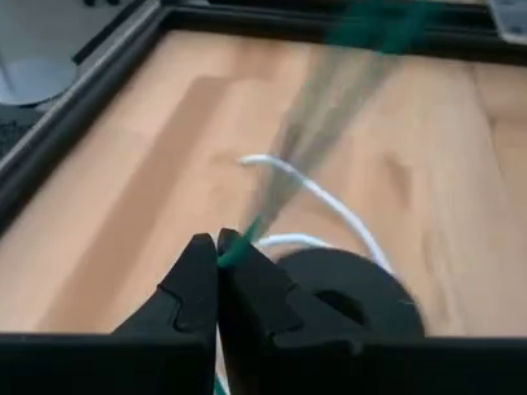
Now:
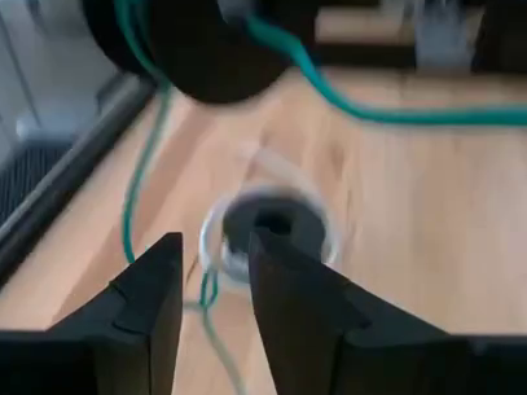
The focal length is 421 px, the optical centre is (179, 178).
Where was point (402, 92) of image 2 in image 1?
[475, 87]
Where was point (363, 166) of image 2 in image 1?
[439, 193]
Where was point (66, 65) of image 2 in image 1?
[42, 21]
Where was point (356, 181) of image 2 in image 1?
[434, 219]
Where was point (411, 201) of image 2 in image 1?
[522, 258]
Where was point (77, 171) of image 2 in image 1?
[19, 183]
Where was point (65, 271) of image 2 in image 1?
out of view
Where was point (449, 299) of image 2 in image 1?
out of view
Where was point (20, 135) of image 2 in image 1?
out of view
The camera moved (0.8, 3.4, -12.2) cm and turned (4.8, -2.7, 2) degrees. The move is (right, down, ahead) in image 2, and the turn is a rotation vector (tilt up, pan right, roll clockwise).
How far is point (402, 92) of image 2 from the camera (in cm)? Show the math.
In image 1: (475, 87)
Lens distortion: small
Without the rotation = (475, 87) rotated by (-4.8, 2.7, -2) degrees = (498, 110)
Disparity in x = 498 - 402 = 96 px
Pixels from centre = 498 - 179 = 319 px
Depth = (focal length · move right - pixels from centre · move ahead) / disparity = (421 · 0.8 - 319 · (-12.2)) / 96 = (336.8 - (-3891.8)) / 96 = 4228.6 / 96 = 44.0 cm
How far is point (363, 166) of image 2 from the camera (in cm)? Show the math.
In image 1: (439, 193)
Lens distortion: small
Without the rotation = (439, 193) rotated by (-4.8, 2.7, -2) degrees = (470, 220)
Disparity in x = 470 - 363 = 107 px
Pixels from centre = 470 - 179 = 291 px
Depth = (focal length · move right - pixels from centre · move ahead) / disparity = (421 · 0.8 - 291 · (-12.2)) / 107 = (336.8 - (-3550.2)) / 107 = 3887 / 107 = 36.3 cm
